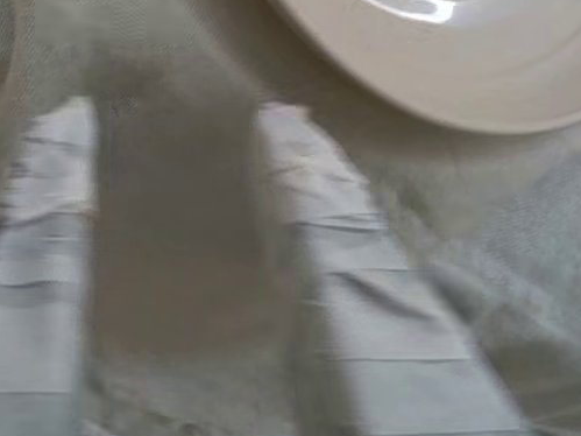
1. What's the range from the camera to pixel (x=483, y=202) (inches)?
9.8 in
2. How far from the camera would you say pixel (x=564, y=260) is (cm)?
30.0 cm
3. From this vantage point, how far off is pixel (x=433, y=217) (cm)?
24.2 cm
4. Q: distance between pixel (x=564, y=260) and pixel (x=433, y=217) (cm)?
8.0 cm
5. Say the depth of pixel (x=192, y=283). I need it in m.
0.269 m
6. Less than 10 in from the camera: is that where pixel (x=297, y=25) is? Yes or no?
yes
